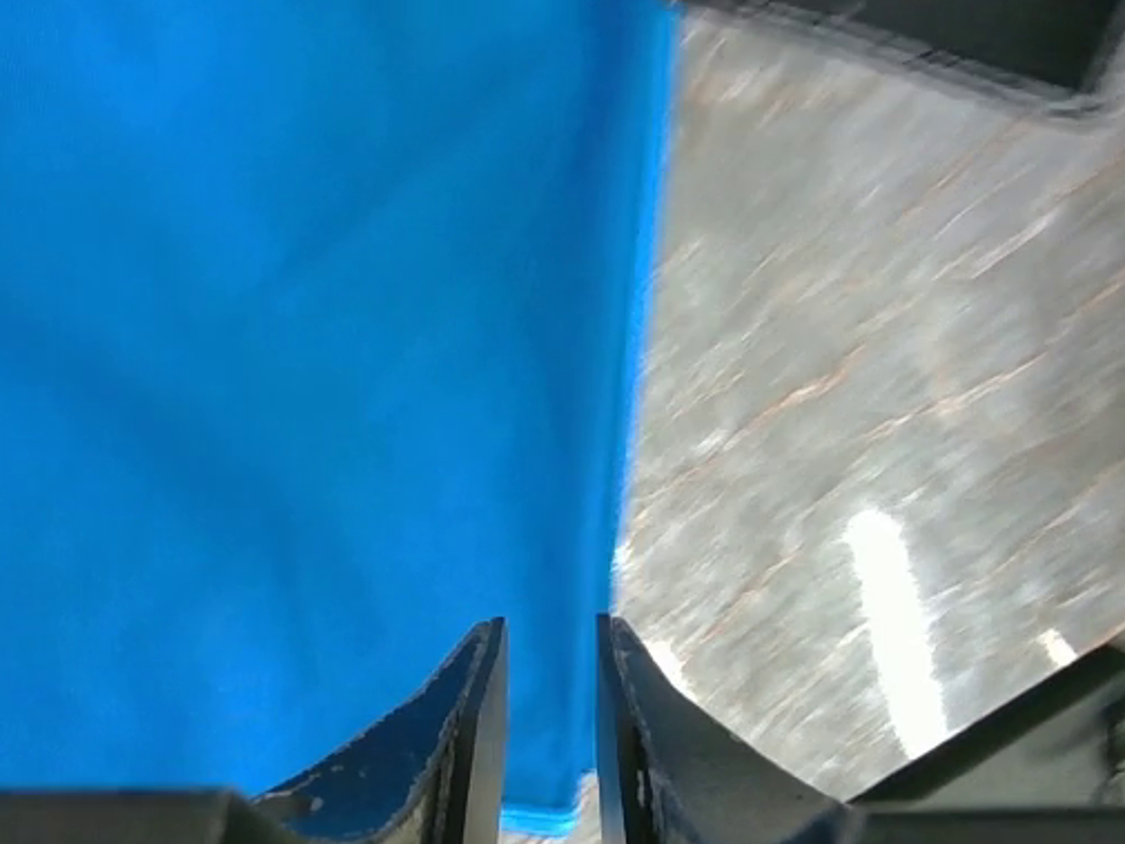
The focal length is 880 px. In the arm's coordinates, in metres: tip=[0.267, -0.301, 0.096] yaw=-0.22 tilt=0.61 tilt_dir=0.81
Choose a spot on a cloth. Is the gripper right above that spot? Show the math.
Cloth: at (241, 299)
Where the gripper would land: (438, 491)
Gap right in the image ≈ -0.042 m
Gap up in the image ≈ 0.050 m
Image right, in the arm's axes = (cos(yaw), sin(yaw)) = (cos(-0.22), sin(-0.22)) = (0.976, -0.218)
Image up, in the arm's axes = (-sin(yaw), cos(yaw)) = (0.218, 0.976)
Move = gap right * image right + gap up * image up = -0.042 * (0.976, -0.218) + 0.050 * (0.218, 0.976) = (-0.030, 0.058) m
Goal = tip + move = (0.267, -0.301) + (-0.030, 0.058) = (0.237, -0.243) m
Distance to move = sqrt((-0.030)^2 + 0.058^2) = 0.065 m
Lined up (within 0.02 m)? 0.065 >= 0.02, so no
